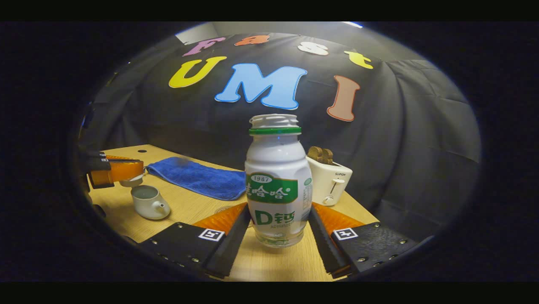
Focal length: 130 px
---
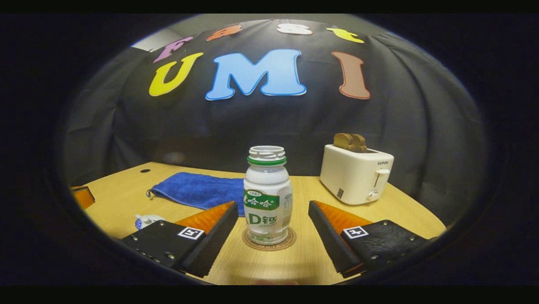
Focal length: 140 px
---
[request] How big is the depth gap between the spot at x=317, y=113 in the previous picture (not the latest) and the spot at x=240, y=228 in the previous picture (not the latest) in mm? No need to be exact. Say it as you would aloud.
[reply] three hundred ninety-three millimetres
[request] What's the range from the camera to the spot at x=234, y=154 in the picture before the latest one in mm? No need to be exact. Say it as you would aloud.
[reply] five hundred forty-seven millimetres
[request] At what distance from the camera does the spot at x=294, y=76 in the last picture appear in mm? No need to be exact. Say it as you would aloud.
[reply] three hundred seventy-two millimetres
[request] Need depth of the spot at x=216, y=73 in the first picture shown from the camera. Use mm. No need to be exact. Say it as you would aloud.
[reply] four hundred twenty-nine millimetres
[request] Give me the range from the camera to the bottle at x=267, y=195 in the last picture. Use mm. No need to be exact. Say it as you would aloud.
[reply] one hundred thirty-six millimetres
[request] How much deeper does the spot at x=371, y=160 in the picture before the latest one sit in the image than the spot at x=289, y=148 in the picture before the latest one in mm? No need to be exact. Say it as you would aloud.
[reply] four hundred one millimetres
